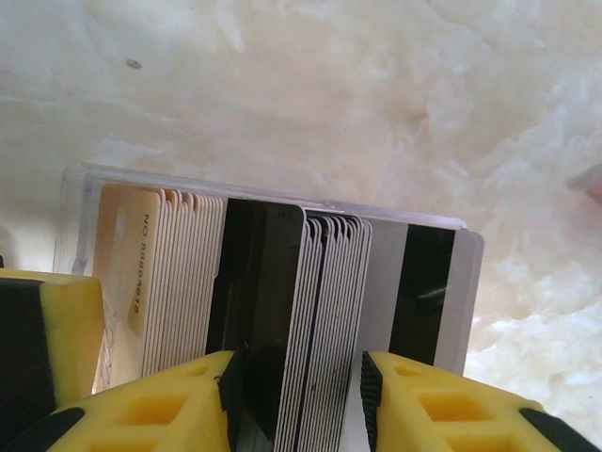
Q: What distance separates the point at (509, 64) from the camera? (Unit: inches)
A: 7.0 inches
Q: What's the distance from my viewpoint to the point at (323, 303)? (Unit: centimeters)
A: 8.7 centimeters
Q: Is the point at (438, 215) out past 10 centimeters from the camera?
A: Yes
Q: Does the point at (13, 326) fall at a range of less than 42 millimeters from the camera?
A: No
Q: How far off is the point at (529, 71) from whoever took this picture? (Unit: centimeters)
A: 18.2 centimeters
